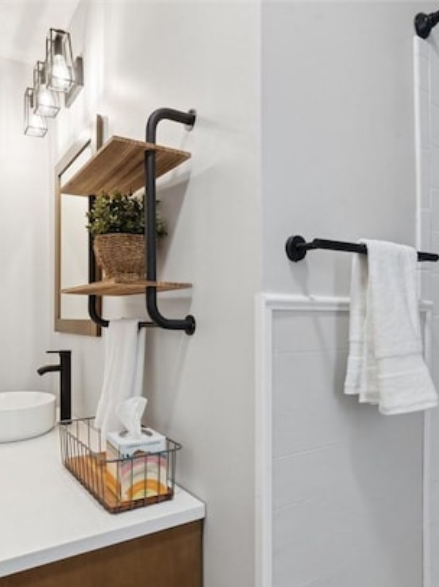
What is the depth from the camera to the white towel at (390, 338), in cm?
93.8
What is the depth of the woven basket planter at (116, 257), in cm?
110.8
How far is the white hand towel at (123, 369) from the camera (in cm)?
119.9
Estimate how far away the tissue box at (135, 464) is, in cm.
103.5
